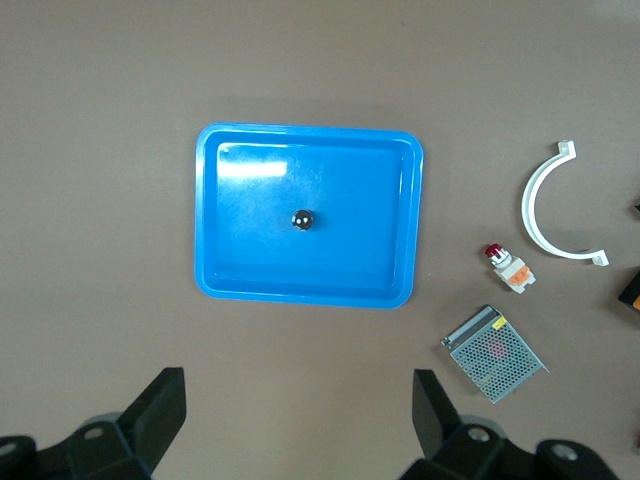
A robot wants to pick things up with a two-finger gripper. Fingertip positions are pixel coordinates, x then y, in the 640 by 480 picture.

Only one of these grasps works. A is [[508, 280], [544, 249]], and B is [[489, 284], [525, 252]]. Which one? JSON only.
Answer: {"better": "B", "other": "finger_hits_object"}

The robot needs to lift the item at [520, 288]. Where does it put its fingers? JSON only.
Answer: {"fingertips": [[491, 279], [519, 253]]}

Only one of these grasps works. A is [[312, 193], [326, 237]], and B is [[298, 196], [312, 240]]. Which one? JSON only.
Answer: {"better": "B", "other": "slips"}

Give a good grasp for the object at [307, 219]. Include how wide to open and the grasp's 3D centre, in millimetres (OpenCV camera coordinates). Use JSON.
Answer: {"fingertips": [[293, 207], [315, 231]], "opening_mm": 49, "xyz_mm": [-28, -38, 581]}

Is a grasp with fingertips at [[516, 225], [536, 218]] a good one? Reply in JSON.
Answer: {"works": true}

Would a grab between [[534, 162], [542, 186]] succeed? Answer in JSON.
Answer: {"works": true}

